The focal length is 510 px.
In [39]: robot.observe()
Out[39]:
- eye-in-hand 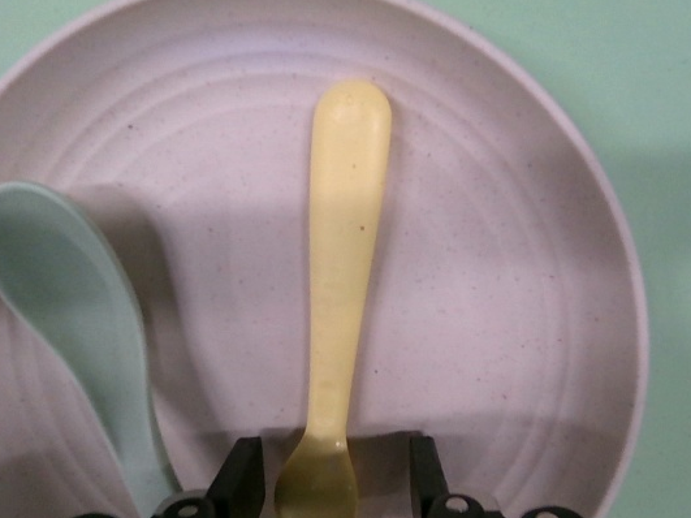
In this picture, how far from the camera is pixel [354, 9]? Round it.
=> About 5 inches.
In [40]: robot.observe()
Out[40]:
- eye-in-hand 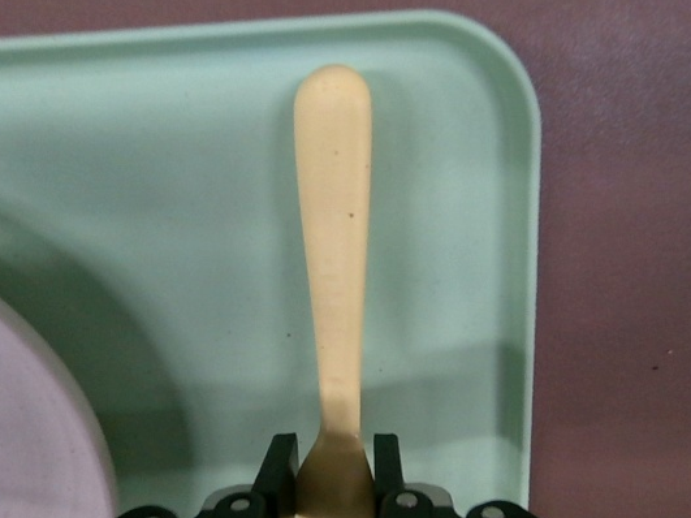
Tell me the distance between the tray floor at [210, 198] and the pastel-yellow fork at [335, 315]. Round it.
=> The distance is about 2 inches.
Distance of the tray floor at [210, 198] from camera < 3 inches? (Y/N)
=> N.
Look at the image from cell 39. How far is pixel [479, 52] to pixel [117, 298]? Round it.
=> They're about 5 inches apart.
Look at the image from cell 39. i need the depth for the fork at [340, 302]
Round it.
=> Around 6 inches.
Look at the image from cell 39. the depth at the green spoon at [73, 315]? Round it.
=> Roughly 6 inches.
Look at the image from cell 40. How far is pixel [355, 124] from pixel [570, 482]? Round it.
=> I get 6 inches.
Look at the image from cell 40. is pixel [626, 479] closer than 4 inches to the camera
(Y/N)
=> N.
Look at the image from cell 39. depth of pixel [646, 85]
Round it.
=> Estimated at 6 inches.
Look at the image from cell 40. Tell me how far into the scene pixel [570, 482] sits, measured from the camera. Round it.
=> It's 7 inches away.
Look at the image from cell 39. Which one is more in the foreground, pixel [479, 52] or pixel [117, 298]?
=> Going with pixel [479, 52].
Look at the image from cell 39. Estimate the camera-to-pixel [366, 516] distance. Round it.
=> The depth is 6 inches.
